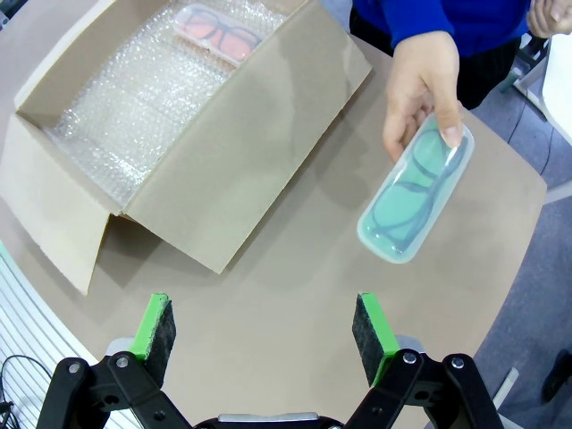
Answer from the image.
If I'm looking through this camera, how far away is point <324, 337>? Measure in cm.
I'd estimate 36.0 centimetres.
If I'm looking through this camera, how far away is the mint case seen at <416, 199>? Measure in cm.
I'd estimate 26.0 centimetres.
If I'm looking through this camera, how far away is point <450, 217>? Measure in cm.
I'd estimate 38.4 centimetres.
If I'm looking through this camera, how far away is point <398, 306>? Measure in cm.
I'd estimate 36.6 centimetres.
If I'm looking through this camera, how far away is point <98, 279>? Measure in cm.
I'd estimate 37.2 centimetres.
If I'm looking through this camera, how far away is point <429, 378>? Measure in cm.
I'd estimate 8.7 centimetres.
